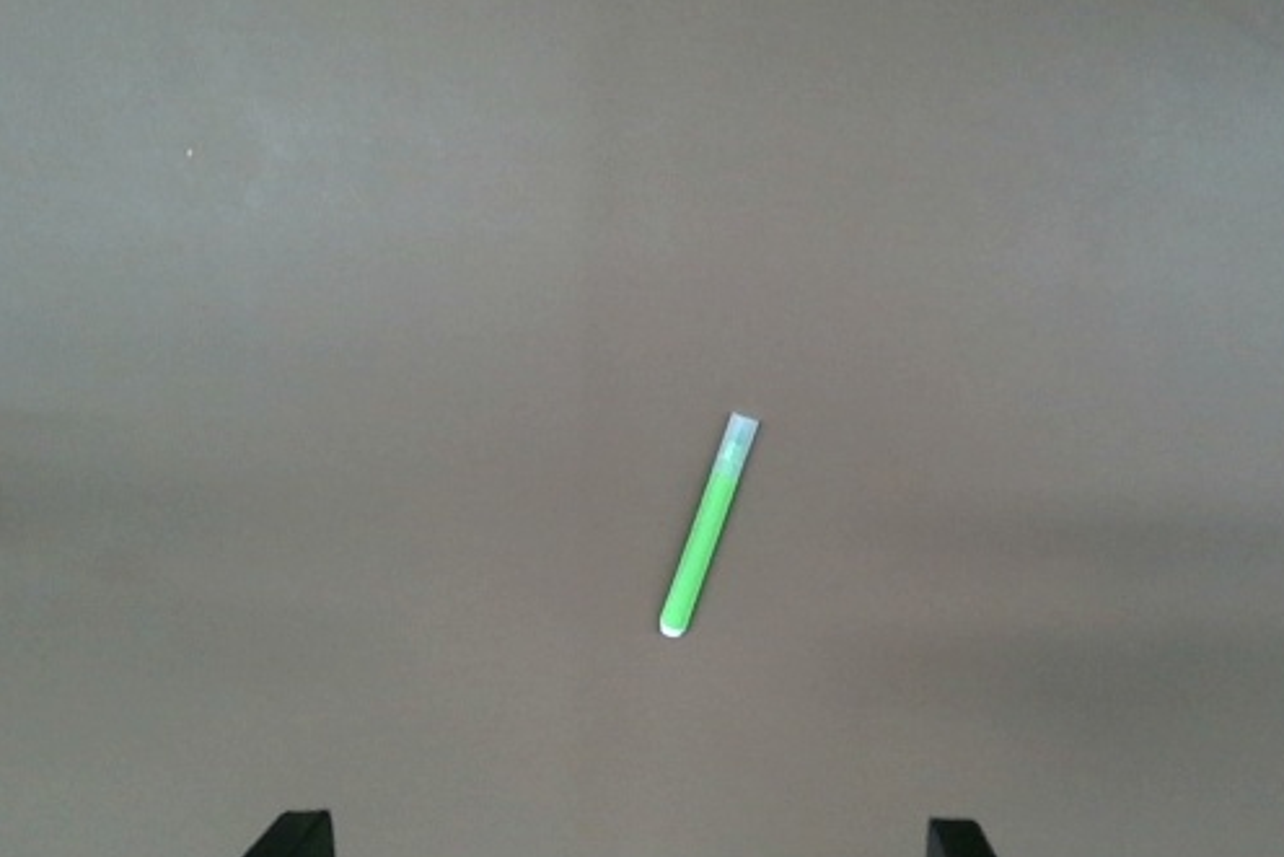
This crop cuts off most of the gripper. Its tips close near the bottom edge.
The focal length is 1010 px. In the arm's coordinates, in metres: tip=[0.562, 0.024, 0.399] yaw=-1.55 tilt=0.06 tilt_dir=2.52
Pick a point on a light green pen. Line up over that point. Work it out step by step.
Light green pen: at (739, 433)
Where the gripper would land: (705, 465)
Offset right in the picture ≈ 0.019 m
Offset up in the picture ≈ 0.019 m
Picture right, in the arm's axes = (cos(yaw), sin(yaw)) = (cos(-1.55), sin(-1.55)) = (0.021, -1.000)
Picture up, in the arm's axes = (-sin(yaw), cos(yaw)) = (1.000, 0.021)
Move = offset right × picture right + offset up × picture up = 0.019 × (0.021, -1.000) + 0.019 × (1.000, 0.021) = (0.019, -0.019) m
Goal = tip + move = (0.562, 0.024) + (0.019, -0.019) = (0.581, 0.005) m
Distance to move = √(0.019² + (-0.019)²) = 0.027 m
Already lined up (within 0.02 m)? 0.027 ≥ 0.02, so no
